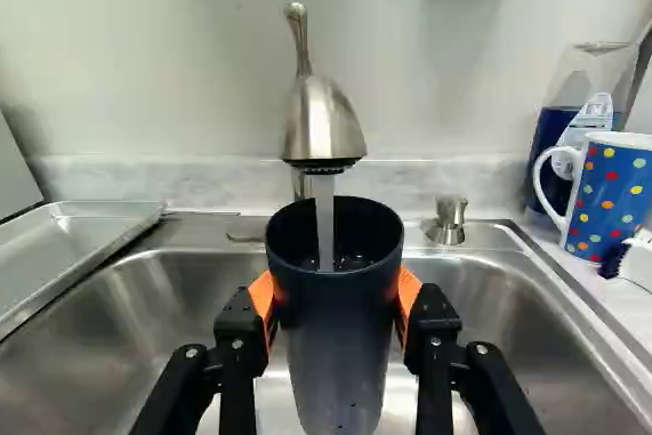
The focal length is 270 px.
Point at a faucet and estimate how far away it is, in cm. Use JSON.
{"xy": [445, 228], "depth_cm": 38.0}
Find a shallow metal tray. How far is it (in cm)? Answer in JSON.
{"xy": [34, 259], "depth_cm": 43.7}
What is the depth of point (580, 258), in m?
0.34
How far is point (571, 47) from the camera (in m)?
0.37
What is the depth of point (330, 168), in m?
0.15
